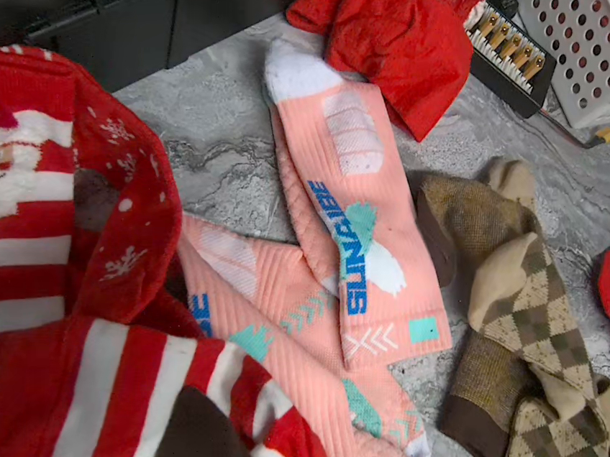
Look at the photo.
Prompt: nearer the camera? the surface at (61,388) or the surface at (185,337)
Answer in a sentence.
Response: The surface at (61,388) is closer to the camera.

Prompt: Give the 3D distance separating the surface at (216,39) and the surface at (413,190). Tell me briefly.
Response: Best guess: 170 mm.

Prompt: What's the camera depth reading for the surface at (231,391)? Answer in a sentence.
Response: It's 219 mm away.

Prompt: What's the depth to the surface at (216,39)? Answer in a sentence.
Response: The depth is 343 mm.

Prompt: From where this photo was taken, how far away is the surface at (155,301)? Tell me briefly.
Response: About 241 mm from the camera.

